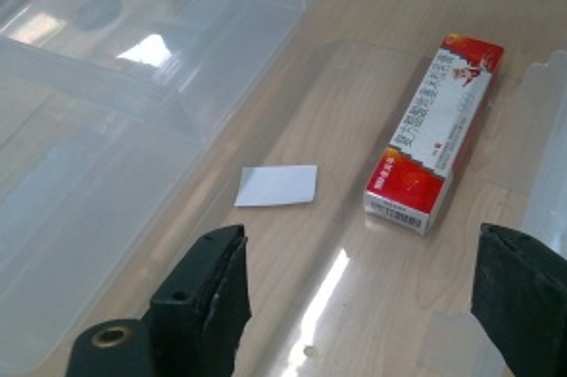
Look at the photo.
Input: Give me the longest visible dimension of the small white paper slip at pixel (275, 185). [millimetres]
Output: 52 millimetres.
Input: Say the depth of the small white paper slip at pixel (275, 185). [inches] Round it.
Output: 11 inches.
